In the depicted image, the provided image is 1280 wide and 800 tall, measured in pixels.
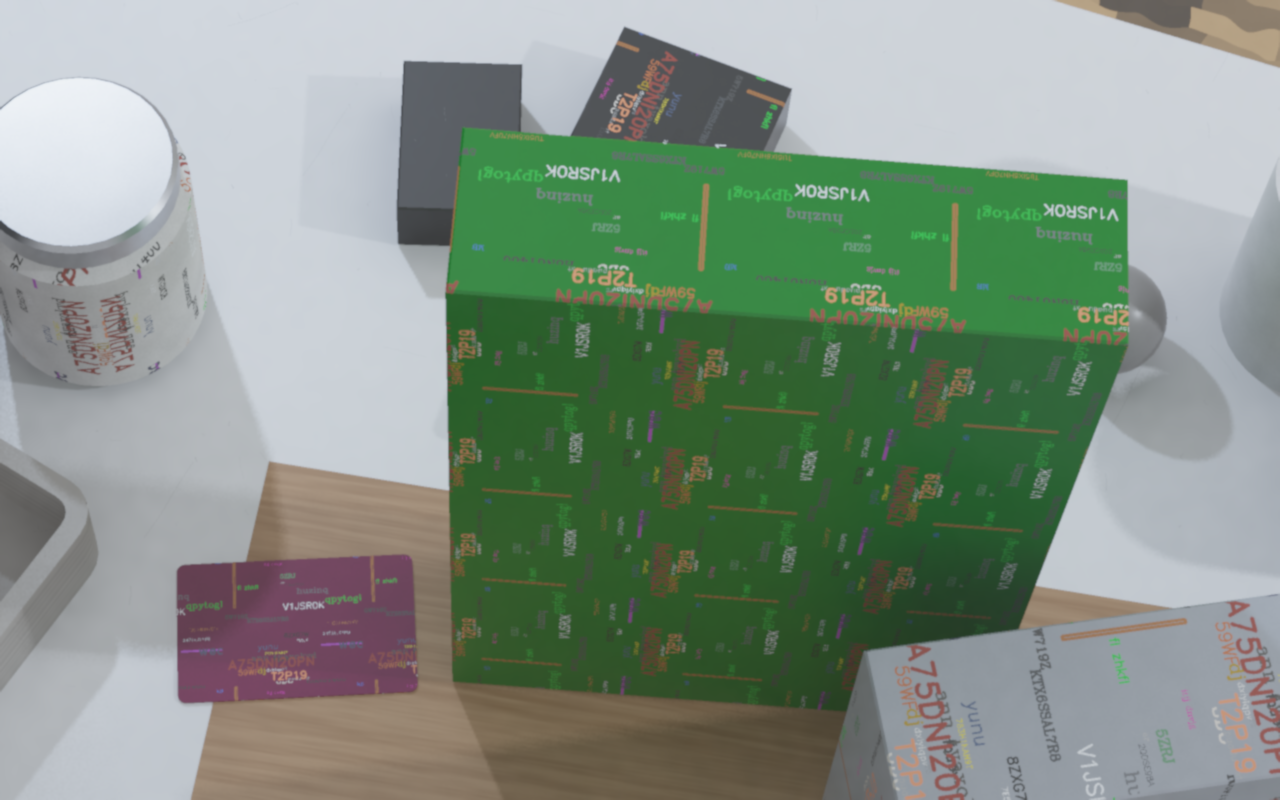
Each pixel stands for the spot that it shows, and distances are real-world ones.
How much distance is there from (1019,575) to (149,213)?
328mm

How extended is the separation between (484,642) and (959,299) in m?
0.29

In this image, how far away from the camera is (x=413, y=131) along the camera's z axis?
1248mm

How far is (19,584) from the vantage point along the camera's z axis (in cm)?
114.9

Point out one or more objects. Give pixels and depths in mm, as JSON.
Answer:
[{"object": "card", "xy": [295, 628], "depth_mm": 1185}, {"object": "box", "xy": [760, 408], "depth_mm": 966}]

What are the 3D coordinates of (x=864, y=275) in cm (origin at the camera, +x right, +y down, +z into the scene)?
(6.3, -3.5, 92.2)

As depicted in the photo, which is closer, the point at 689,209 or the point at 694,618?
the point at 689,209

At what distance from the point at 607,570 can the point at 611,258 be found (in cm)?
18.6

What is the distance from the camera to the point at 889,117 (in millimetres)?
1294

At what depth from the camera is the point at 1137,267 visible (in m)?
1.27

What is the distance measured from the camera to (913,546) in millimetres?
1047

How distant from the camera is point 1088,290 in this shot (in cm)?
92.3

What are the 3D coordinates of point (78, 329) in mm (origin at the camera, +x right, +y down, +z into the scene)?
(-202, -25, 1179)

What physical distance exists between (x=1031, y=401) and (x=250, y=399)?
379mm

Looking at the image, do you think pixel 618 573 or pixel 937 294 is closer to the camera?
pixel 937 294

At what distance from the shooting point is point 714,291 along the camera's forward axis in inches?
36.11

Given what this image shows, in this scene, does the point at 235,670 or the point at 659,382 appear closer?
the point at 659,382

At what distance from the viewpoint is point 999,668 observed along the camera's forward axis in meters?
1.02
